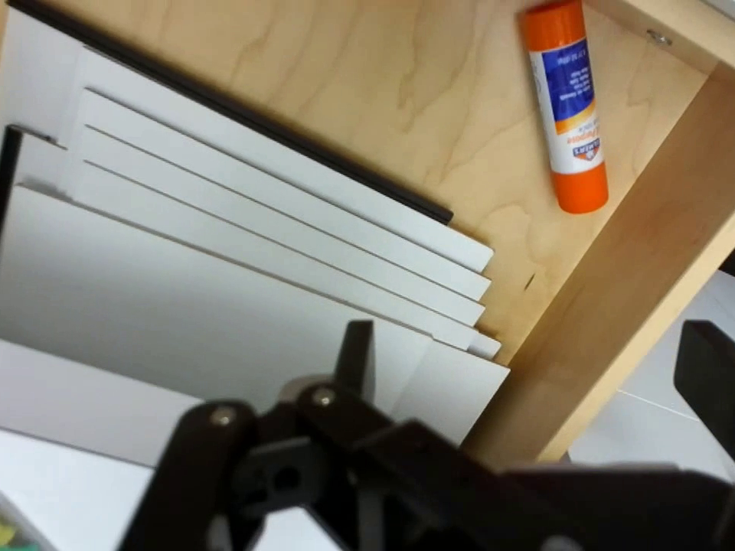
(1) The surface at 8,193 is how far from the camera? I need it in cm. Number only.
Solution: 30
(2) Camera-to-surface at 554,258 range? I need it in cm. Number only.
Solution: 33
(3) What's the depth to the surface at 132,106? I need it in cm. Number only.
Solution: 28
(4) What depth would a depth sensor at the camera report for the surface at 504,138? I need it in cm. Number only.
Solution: 30
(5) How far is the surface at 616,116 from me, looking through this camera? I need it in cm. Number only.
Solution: 29
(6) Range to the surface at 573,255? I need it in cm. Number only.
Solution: 33
